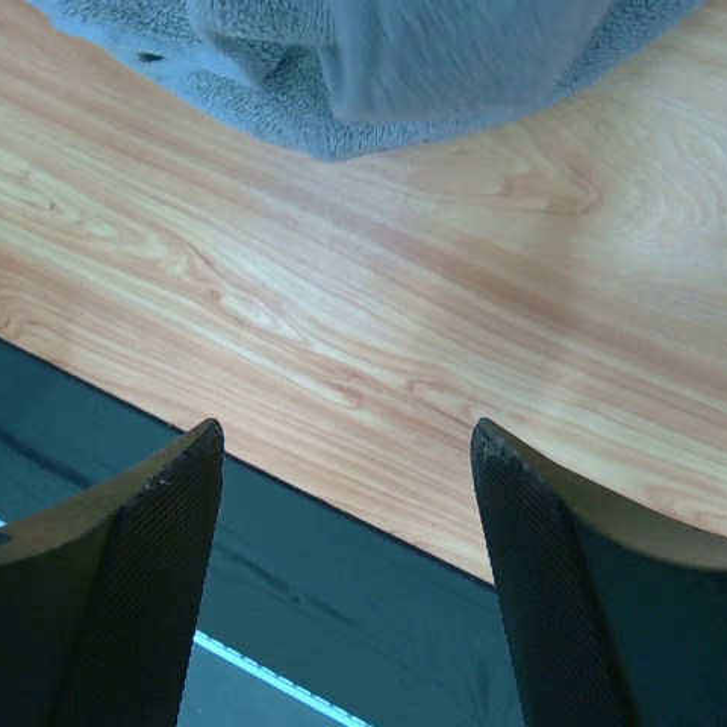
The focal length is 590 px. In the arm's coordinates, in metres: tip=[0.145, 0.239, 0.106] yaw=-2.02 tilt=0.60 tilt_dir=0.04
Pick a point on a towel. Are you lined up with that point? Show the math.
Towel: at (253, 71)
Where the gripper would land if lowered vertically: (423, 337)
Gap right in the image: about -0.043 m
Gap up in the image: about 0.091 m
Image right, in the arm's axes = (cos(yaw), sin(yaw)) = (cos(-2.02), sin(-2.02)) = (-0.434, -0.901)
Image up, in the arm's axes = (-sin(yaw), cos(yaw)) = (0.901, -0.434)
Move = gap right * image right + gap up * image up = -0.043 * (-0.434, -0.901) + 0.091 * (0.901, -0.434) = (0.101, -0.001) m
Target = tip + move = (0.145, 0.239) + (0.101, -0.001) = (0.246, 0.238) m
Length of the move = sqrt(0.101^2 + (-0.001)^2) = 0.101 m
Lined up (within 0.02 m)? 0.101 >= 0.02, so no
